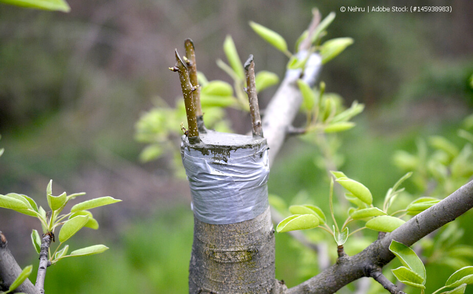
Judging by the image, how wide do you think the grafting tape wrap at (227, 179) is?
About 7.5 cm.
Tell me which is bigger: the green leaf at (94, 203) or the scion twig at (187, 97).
The scion twig.
